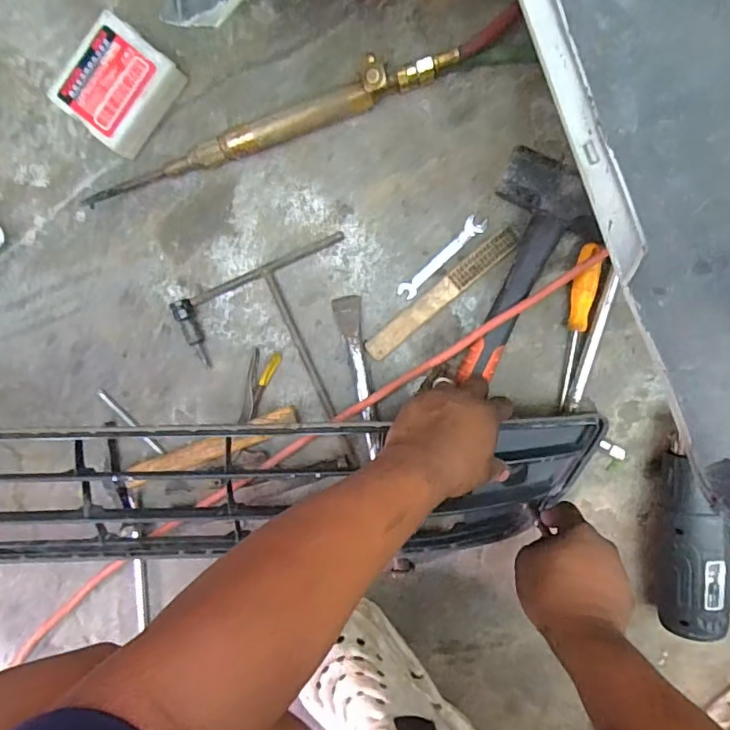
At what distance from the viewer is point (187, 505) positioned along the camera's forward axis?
0.624 metres

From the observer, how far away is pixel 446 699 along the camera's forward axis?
0.604 m

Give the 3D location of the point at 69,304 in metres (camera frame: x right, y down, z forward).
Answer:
(-0.331, -0.067, 0.625)

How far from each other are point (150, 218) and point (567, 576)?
550 mm

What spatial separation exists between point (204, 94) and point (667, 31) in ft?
1.513

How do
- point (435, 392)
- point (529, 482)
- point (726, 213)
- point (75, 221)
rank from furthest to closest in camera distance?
1. point (75, 221)
2. point (529, 482)
3. point (435, 392)
4. point (726, 213)

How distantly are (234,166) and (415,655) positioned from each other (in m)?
0.578

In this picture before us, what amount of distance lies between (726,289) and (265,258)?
450 millimetres

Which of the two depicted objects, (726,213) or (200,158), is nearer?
(726,213)

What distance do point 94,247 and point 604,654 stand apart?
2.072 feet

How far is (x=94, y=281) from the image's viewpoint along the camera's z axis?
625 mm

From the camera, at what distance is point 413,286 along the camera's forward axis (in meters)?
0.572

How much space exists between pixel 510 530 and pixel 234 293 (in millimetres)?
400

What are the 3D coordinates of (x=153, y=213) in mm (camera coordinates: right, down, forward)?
(-231, -166, 606)

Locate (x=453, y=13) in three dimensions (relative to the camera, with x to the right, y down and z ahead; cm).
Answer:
(9.3, -36.3, 55.8)

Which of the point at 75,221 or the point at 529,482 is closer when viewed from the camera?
the point at 529,482

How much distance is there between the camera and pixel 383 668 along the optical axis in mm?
554

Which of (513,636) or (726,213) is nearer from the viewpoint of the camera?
(726,213)

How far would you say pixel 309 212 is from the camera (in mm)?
584

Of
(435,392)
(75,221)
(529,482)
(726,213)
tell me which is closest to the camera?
(726,213)

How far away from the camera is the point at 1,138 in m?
0.622

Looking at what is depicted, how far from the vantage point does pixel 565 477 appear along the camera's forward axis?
55.2 cm

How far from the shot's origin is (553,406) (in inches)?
22.31
